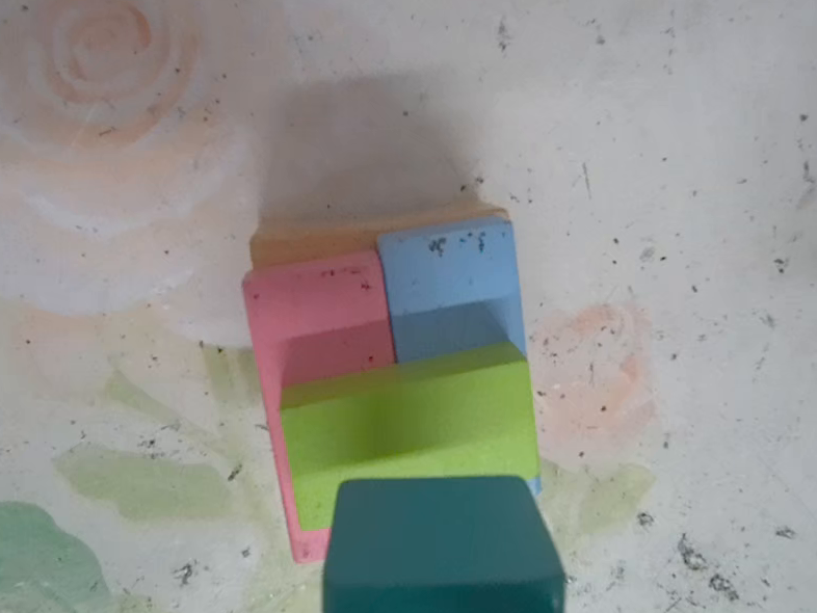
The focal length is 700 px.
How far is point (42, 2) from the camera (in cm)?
16.4
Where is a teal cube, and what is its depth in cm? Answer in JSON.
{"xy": [444, 579], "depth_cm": 8.3}
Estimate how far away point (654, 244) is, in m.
0.20
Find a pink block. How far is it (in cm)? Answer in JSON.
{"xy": [319, 323], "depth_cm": 14.5}
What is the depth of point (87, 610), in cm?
19.4
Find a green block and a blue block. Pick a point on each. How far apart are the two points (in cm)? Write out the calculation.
Green block: at (430, 418), depth ≈ 13.8 cm
Blue block: at (451, 267), depth ≈ 14.7 cm
Offset in the image plane ≈ 2.8 cm
Depth offset = 14.7 - 13.8 = 0.9 cm
Distance = √(offset in the image plane² + depth offset²) = √(2.8² + 0.9²) = 2.9 cm
